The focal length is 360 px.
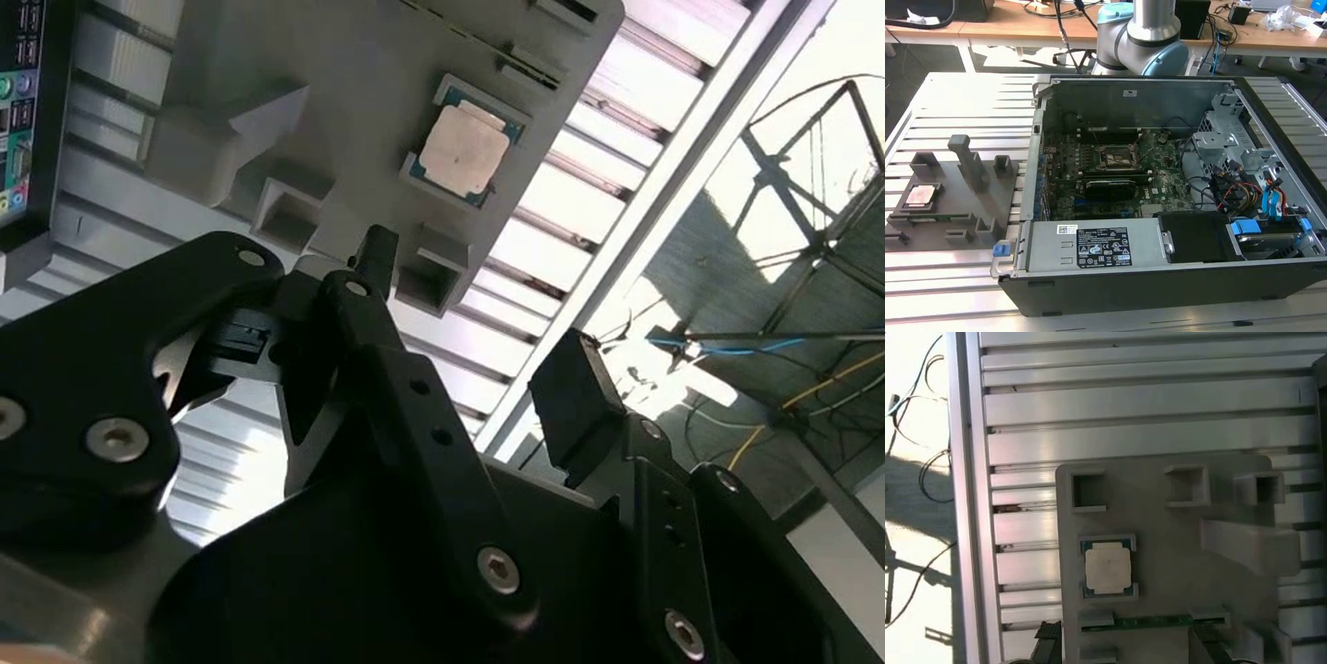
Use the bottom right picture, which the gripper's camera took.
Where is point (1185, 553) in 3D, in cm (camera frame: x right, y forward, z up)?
(7.9, 36.2, -5.5)

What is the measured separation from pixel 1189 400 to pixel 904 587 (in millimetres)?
1166

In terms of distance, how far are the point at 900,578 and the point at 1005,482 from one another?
1.031 m

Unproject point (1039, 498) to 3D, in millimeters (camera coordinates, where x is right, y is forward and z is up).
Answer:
(-67, 363, 0)

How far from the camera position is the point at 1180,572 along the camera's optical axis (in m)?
0.362

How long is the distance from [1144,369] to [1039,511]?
0.585 feet

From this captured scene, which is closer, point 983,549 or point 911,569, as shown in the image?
point 983,549

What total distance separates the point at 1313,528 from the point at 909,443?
3.897 feet

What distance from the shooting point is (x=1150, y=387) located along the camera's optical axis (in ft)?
1.199

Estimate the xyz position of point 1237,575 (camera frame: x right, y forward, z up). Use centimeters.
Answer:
(13.3, 36.5, -7.8)

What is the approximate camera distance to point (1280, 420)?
37.0 centimetres

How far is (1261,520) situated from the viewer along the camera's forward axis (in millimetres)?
365

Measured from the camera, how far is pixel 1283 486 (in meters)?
0.326

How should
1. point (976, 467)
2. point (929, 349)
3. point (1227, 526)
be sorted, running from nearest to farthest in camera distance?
point (1227, 526), point (976, 467), point (929, 349)

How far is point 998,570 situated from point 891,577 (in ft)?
3.359

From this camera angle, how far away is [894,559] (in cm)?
117.3

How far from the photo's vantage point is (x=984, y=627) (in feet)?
1.203

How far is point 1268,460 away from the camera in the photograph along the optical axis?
0.364m

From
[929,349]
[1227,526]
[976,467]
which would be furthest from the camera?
[929,349]

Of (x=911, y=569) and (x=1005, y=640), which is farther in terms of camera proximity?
(x=911, y=569)

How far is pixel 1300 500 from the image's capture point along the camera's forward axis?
14.64 inches

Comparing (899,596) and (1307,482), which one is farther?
(899,596)

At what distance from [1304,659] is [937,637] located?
114.7 centimetres
